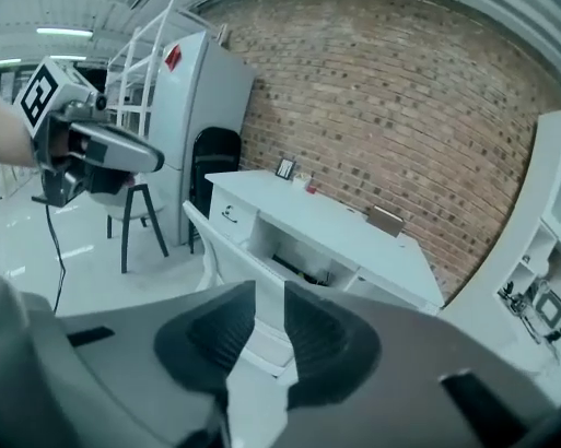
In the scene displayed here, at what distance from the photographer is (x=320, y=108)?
921mm

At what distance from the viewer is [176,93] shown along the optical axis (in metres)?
0.675

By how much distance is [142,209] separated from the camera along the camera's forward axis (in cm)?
80.6

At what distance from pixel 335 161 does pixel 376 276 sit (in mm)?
757

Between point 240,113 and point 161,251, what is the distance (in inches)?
49.13

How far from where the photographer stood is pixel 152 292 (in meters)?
0.846

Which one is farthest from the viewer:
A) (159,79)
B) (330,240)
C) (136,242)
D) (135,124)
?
(135,124)

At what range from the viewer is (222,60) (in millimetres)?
671

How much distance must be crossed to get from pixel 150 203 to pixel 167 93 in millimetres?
714

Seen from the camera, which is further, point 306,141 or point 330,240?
point 306,141

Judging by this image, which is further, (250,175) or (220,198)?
(250,175)

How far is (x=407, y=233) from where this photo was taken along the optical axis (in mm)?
953

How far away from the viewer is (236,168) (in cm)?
126.3

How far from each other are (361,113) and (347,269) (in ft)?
3.118

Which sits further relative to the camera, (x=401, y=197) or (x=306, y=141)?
(x=306, y=141)

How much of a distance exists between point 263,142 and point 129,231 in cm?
139.2

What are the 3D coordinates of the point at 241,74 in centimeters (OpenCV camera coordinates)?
(-26.1, -102.6, 84.5)

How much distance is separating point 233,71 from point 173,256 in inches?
55.59

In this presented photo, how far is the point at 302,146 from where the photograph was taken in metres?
1.075

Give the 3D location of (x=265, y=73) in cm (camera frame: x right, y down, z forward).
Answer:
(-10.3, -116.3, 96.8)

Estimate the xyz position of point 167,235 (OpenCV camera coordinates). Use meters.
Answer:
(-0.921, 0.115, 1.189)

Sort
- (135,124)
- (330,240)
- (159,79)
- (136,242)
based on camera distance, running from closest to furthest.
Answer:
(330,240), (159,79), (136,242), (135,124)

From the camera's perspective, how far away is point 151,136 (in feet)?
2.966
